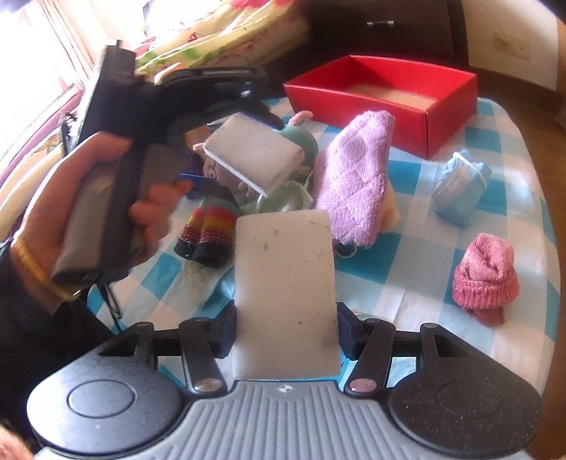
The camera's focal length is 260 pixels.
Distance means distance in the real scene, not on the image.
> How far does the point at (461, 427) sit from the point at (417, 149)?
Approximately 31.9 centimeters.
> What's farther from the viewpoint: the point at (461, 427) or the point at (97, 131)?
I'd go with the point at (97, 131).
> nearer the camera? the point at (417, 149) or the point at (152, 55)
The point at (417, 149) sits closer.
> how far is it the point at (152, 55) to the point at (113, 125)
Just about 77.6 centimeters.
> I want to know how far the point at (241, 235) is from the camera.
Close to 12.3 centimeters.
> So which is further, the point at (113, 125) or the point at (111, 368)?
I think the point at (113, 125).
